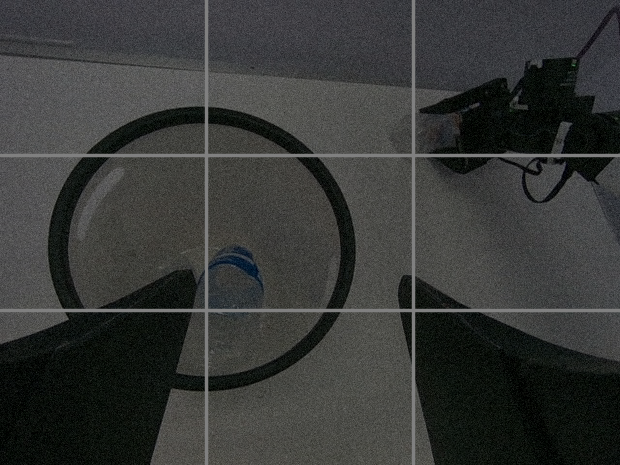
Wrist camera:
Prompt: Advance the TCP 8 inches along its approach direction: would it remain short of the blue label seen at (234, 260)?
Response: no

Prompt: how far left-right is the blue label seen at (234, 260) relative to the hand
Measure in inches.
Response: left by 2.8

